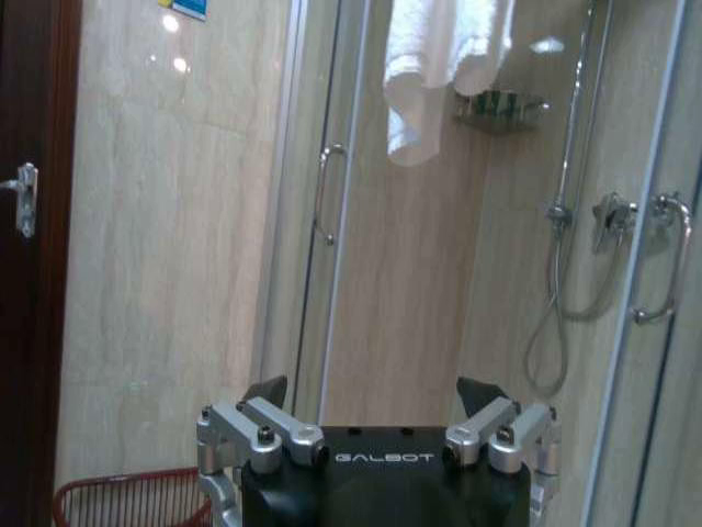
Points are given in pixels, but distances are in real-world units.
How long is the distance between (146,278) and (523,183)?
1291 millimetres

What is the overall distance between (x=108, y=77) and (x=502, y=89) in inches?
53.81

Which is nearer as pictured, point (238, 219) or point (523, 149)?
point (238, 219)

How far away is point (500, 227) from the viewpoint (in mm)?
1402

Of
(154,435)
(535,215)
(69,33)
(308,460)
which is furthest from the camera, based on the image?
(535,215)

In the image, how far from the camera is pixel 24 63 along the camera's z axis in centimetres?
94.0

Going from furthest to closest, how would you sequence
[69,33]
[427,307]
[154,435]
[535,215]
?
[427,307] > [535,215] > [154,435] > [69,33]

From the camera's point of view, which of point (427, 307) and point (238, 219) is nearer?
point (238, 219)

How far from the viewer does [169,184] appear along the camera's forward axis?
102.0cm

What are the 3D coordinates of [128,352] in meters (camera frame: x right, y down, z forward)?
(-0.664, 0.181, 1.026)

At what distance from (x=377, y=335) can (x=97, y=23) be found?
1.105 metres

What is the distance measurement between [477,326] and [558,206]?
0.467m

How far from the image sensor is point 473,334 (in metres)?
1.457

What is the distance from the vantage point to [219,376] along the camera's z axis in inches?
44.91

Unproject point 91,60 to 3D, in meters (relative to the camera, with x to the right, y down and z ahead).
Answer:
(-0.694, -0.407, 0.920)

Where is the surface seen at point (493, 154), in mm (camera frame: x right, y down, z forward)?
(557, -356, 1468)

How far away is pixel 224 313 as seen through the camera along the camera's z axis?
1.120 metres

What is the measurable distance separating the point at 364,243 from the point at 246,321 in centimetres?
46.0

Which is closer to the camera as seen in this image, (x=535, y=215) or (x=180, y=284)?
(x=180, y=284)

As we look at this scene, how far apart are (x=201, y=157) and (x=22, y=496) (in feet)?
2.770

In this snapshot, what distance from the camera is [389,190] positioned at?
1323mm

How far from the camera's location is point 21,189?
95.6 cm

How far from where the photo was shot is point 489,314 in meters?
1.394
